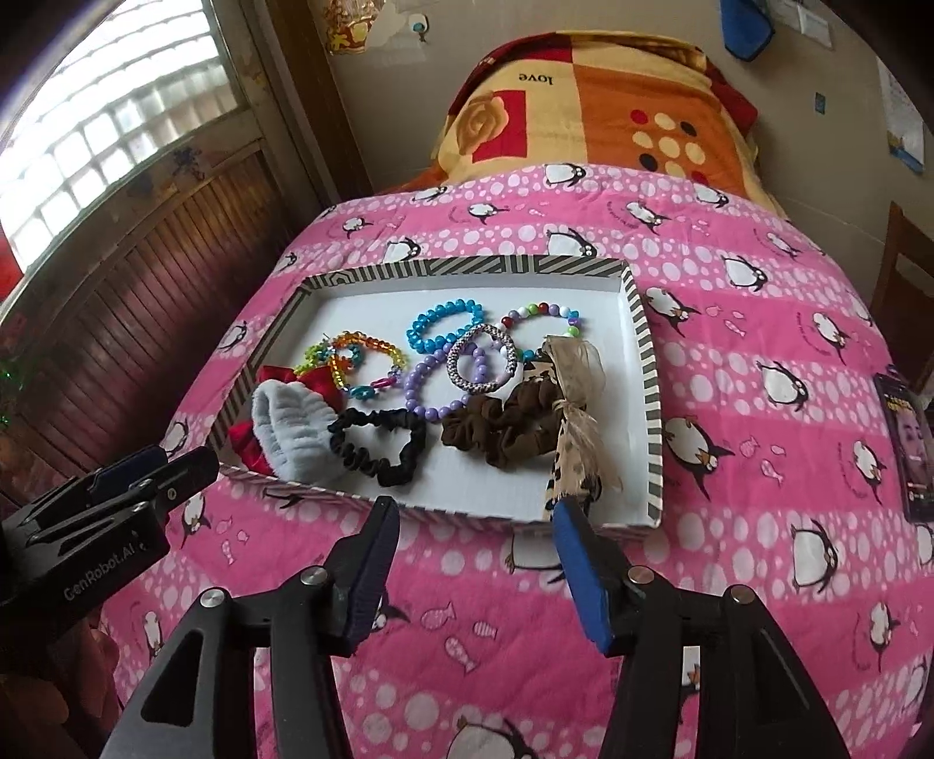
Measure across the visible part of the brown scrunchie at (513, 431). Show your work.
Real size ≈ 4.4 cm
Edge pixels: (495, 397), (515, 463)
Size in pixels = √((515 - 495)² + (463 - 397)²) = 69 px
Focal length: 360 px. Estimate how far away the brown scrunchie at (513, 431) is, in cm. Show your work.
Depth = focal length · real size / size in pixels = 360 · 4.4 / 69 = 23.0 cm
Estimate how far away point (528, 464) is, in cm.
22.0
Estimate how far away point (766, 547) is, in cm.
15.7
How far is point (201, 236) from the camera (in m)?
0.407
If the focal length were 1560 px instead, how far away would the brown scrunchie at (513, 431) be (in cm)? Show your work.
Depth = focal length · real size / size in pixels = 1560 · 4.4 / 69 = 99.5 cm
